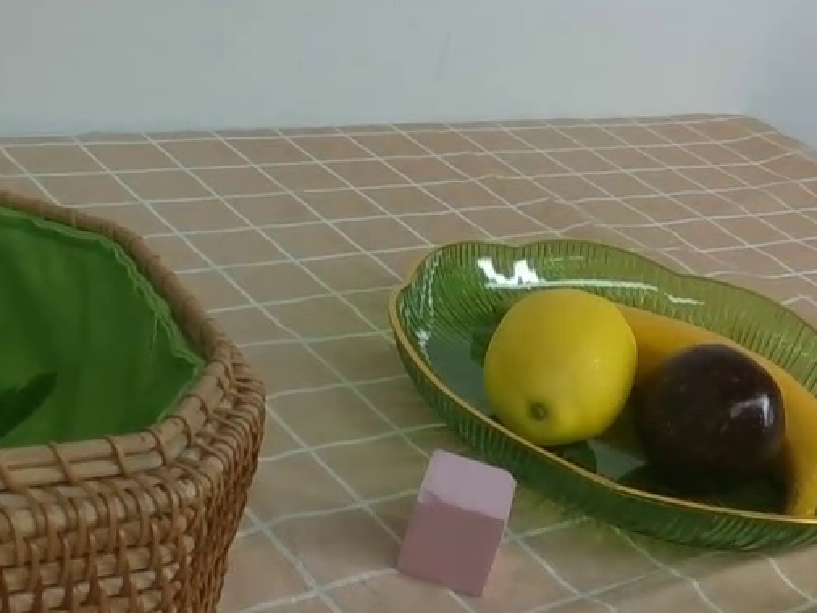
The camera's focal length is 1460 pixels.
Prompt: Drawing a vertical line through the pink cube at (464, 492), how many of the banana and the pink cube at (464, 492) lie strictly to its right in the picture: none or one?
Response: One.

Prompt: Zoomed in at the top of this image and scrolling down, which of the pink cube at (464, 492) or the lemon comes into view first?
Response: The lemon.

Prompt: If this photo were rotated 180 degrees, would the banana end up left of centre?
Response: Yes.

